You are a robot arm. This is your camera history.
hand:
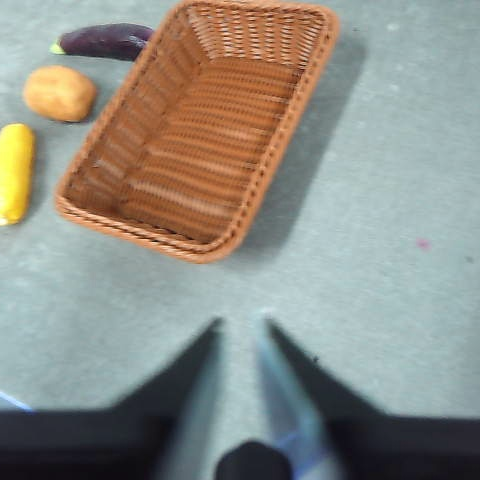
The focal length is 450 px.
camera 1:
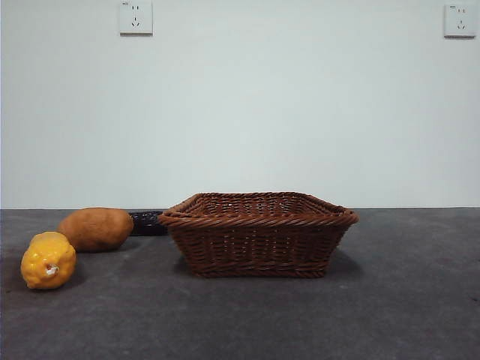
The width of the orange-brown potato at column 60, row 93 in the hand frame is 79 mm.
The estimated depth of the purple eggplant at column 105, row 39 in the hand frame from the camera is 548 mm.
